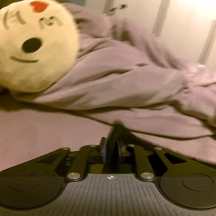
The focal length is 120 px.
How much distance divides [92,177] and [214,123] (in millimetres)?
447

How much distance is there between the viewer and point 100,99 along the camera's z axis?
283mm

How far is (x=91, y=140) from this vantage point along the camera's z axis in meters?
0.260

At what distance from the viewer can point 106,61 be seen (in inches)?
11.88

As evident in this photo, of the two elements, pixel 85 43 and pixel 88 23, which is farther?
pixel 88 23

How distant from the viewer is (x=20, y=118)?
0.824ft

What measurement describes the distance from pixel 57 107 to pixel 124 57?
22.6 cm

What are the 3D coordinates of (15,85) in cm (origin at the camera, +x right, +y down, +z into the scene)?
(-20.7, -5.1, 21.7)

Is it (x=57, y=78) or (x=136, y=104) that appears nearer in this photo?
(x=57, y=78)

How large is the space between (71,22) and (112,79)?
210mm

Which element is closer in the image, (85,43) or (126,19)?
(85,43)

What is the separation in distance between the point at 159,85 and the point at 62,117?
0.259 m

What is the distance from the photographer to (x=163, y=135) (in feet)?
0.978

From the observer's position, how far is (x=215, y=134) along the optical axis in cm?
33.3

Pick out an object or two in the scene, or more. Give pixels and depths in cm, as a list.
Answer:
- duvet [126,80]: 28.6 cm
- round cream plush toy [30,46]: 20.3 cm

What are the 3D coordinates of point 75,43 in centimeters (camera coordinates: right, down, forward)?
(-8.8, -17.0, 29.1)

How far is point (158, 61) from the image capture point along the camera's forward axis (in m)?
0.465

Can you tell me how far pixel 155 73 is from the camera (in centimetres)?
31.0
